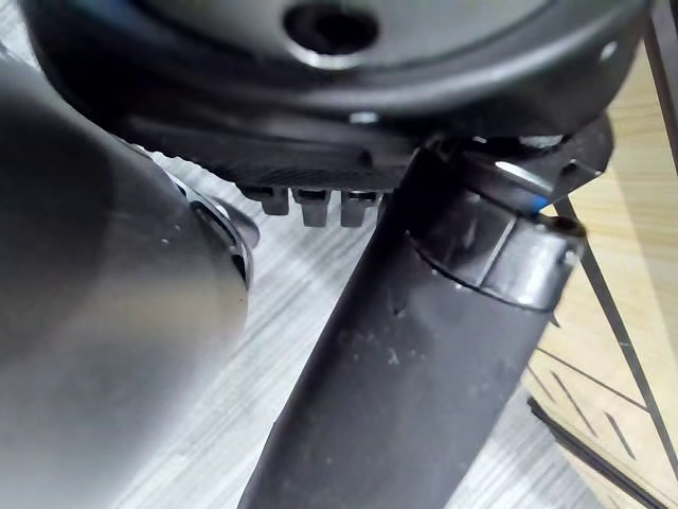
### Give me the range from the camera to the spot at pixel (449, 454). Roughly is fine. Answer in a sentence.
From the viewpoint of this photo, the spot at pixel (449, 454) is 6 centimetres away.

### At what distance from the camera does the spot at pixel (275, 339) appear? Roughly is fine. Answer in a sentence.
In this image, the depth of the spot at pixel (275, 339) is roughly 70 centimetres.

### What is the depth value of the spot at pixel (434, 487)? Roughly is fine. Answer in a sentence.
The distance from the camera to the spot at pixel (434, 487) comes out to 6 centimetres.

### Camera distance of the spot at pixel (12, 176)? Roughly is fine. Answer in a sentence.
The spot at pixel (12, 176) has a depth from the camera of 9 centimetres.

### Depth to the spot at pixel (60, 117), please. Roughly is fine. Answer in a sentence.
The z-distance from the camera to the spot at pixel (60, 117) is 11 centimetres.

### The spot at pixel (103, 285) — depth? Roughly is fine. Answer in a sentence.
From the lens, the spot at pixel (103, 285) is about 12 centimetres away.

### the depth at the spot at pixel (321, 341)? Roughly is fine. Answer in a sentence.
The camera is separated from the spot at pixel (321, 341) by 6 centimetres.

